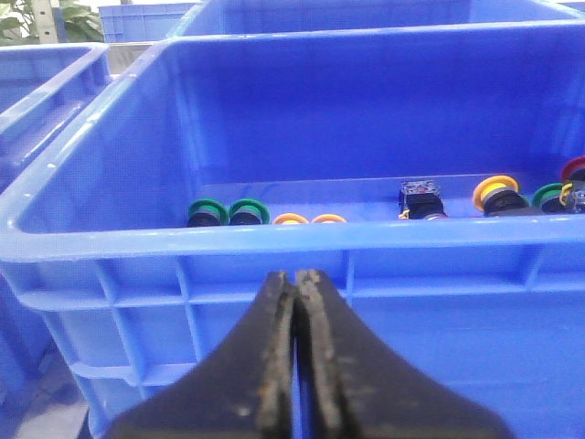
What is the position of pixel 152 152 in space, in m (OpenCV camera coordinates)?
(-0.109, -0.038, 0.351)

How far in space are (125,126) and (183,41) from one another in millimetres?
143

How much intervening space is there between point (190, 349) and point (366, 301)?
0.083m

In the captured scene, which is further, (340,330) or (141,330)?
(141,330)

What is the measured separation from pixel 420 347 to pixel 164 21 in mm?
1162

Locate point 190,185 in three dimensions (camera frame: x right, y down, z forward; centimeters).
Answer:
(-10.4, -1.6, 46.0)

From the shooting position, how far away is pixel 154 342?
0.201m

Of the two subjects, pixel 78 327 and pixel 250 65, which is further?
pixel 250 65

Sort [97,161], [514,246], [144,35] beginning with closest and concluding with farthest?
[514,246]
[97,161]
[144,35]

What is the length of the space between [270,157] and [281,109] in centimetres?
5.5

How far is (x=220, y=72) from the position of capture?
42.6 cm

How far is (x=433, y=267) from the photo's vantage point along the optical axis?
0.180 meters

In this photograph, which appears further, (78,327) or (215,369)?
(78,327)

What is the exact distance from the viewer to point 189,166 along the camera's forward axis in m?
0.458

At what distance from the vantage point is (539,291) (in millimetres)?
184

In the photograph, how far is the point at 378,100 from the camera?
44.5 cm

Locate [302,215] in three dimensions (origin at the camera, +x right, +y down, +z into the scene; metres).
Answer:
(0.009, 0.014, 0.445)

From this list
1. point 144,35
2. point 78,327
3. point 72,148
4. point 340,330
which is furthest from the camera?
point 144,35

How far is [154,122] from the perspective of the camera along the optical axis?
362mm

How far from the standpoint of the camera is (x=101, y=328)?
0.196 m

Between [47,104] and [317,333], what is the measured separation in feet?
0.955

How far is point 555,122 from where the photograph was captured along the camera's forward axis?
0.463 m

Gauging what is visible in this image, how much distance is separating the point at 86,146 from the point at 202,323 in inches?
4.79
